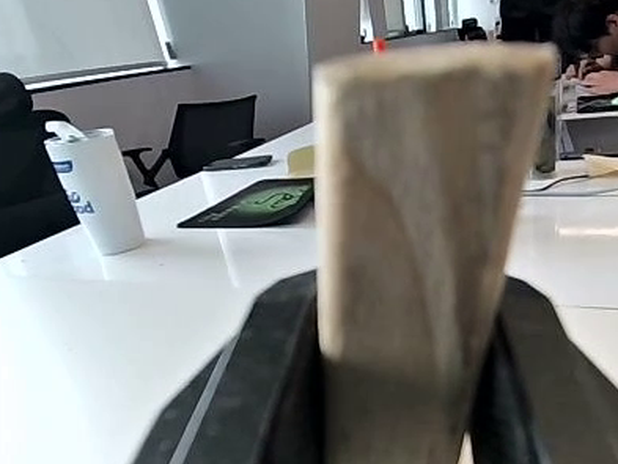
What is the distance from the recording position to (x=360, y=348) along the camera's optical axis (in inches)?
2.50

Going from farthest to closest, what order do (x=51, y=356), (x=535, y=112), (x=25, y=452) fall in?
(x=51, y=356) > (x=25, y=452) > (x=535, y=112)

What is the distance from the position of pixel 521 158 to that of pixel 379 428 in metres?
0.043

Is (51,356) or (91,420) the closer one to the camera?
(91,420)

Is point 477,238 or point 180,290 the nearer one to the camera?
point 477,238

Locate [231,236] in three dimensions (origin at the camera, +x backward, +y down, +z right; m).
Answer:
(-0.746, 0.008, -0.112)

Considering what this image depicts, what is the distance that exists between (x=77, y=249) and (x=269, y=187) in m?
0.344

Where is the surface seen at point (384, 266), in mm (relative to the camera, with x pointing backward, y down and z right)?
(-59, 4, 10)

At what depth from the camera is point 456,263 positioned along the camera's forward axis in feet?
0.189

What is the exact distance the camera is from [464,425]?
67 millimetres

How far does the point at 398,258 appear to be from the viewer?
59 mm

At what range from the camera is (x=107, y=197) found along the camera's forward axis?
0.740 metres

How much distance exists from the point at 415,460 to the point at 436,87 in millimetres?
53

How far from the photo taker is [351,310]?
0.204ft

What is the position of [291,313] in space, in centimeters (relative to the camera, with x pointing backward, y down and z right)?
(-7.0, 1.2, -0.2)

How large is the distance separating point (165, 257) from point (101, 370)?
266 millimetres

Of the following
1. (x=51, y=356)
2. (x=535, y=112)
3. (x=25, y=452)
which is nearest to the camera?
(x=535, y=112)

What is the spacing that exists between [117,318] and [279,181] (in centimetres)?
53.2

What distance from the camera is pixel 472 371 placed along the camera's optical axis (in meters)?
0.062

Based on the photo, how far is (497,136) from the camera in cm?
5.5

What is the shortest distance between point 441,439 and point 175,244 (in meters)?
0.717

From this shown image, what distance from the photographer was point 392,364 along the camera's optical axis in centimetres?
6.3
